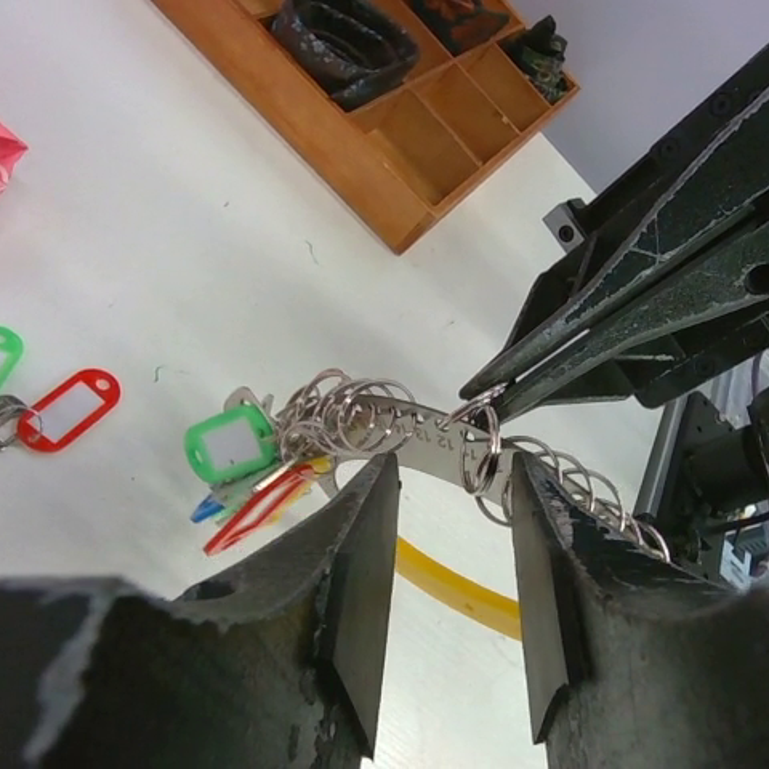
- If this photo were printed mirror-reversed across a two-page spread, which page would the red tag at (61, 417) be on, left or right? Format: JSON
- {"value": "right"}
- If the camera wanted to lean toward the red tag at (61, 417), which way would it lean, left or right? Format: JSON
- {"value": "left"}
